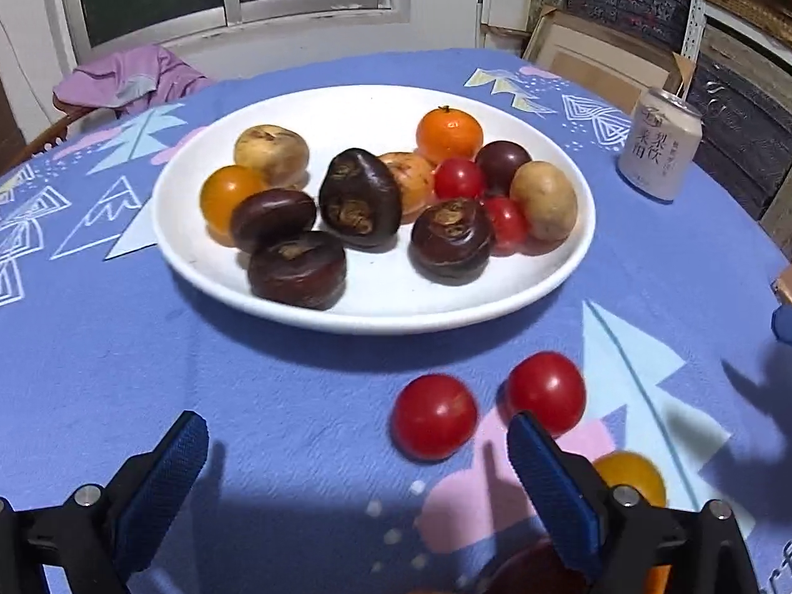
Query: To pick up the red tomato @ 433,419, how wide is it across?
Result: 0.031 m.
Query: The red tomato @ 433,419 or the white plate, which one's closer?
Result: The red tomato.
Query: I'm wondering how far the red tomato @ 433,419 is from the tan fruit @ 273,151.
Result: 0.168 m.
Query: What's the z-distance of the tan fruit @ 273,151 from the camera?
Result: 0.203 m.
